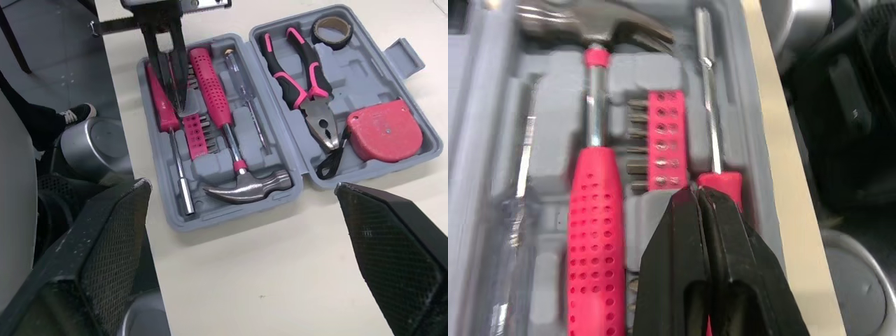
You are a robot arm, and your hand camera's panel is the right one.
[INFO] width across the bit holder at [663, 140]: 1.7 centimeters.
[INFO] viewer distance to the bit holder at [663, 140]: 11.8 centimeters.
